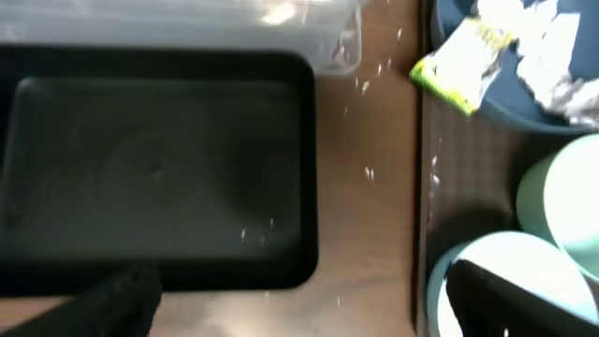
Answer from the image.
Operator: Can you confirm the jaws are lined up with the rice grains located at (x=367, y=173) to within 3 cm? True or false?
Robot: false
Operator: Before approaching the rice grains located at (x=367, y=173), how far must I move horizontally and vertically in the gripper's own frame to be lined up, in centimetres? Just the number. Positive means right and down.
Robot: 6.0, 5.3
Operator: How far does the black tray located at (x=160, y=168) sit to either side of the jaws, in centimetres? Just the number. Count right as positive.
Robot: -12.1
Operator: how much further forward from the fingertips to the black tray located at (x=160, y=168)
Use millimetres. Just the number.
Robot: 163
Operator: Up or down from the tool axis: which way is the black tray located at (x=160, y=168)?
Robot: down
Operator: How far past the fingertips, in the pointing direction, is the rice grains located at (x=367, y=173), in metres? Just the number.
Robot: 0.176
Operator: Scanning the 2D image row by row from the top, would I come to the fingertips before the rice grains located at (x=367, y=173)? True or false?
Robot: false
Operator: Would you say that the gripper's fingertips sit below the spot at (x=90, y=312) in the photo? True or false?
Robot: false
